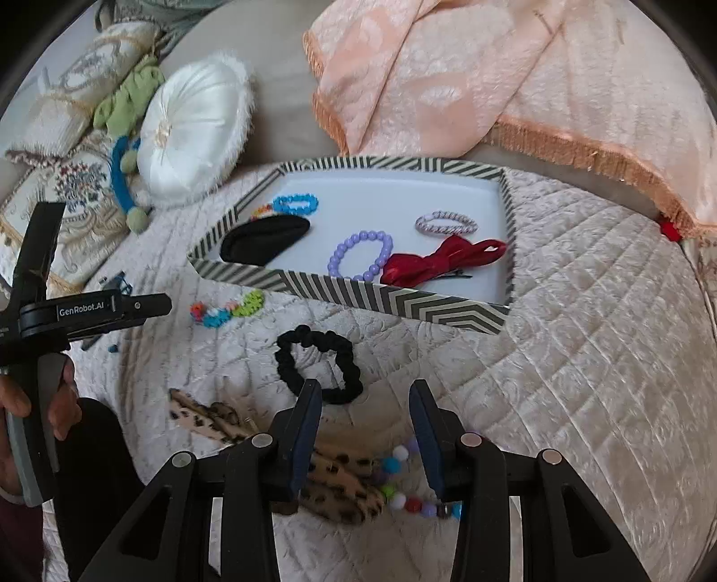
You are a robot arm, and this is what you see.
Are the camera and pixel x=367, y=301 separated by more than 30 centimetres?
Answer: no
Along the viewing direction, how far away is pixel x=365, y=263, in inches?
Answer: 10.1 inches or so.
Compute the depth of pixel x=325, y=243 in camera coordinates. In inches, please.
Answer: Around 11.3 inches.
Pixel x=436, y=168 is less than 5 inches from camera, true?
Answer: no
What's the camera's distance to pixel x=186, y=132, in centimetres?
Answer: Around 37.7 centimetres.
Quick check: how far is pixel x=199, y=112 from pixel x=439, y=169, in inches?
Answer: 18.6 inches
